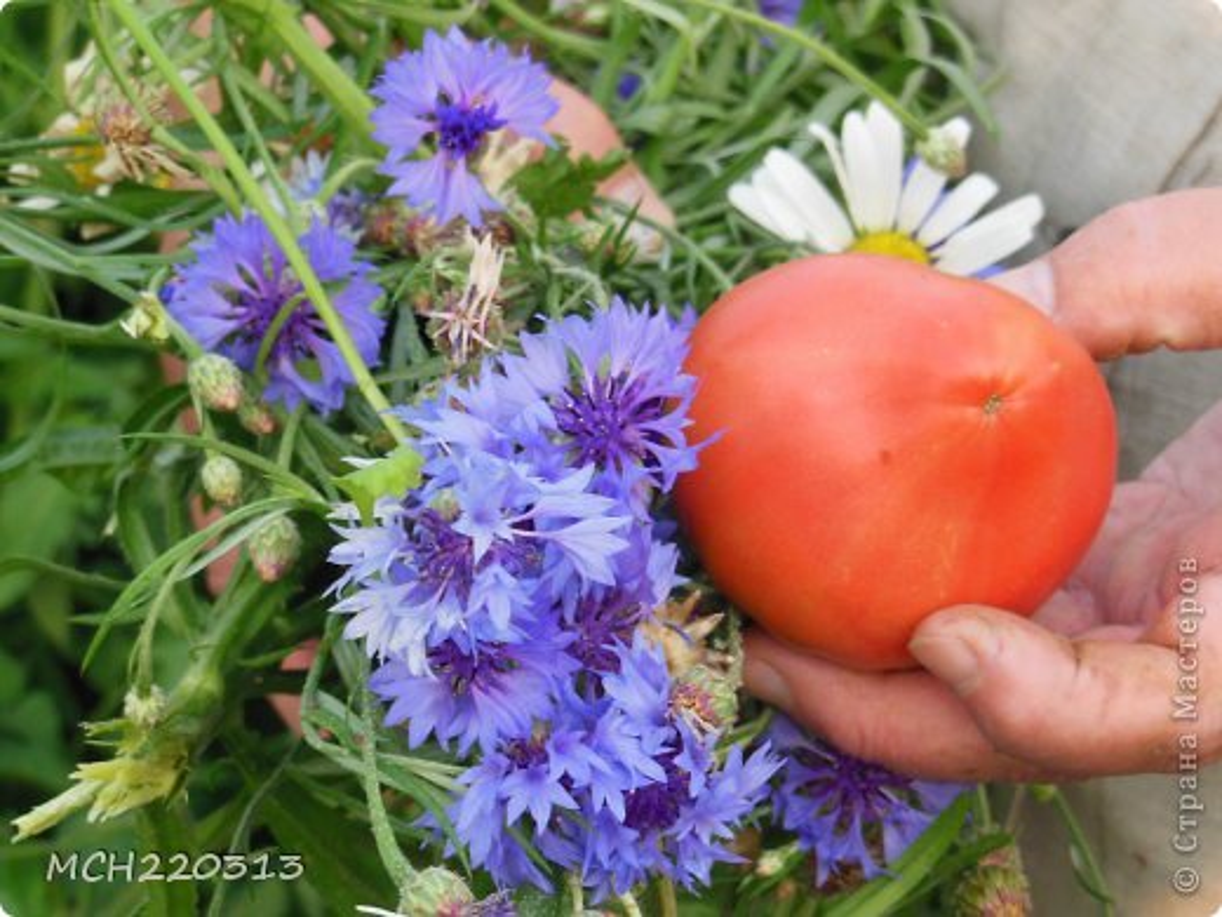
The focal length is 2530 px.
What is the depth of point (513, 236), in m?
0.465
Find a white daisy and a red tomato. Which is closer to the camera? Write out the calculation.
White daisy: at (887, 201), depth ≈ 53.9 cm
Red tomato: at (889, 452), depth ≈ 42.2 cm
Comparison: 42.2 < 53.9
Closer: red tomato
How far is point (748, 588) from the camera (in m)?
0.444
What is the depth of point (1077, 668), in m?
0.447
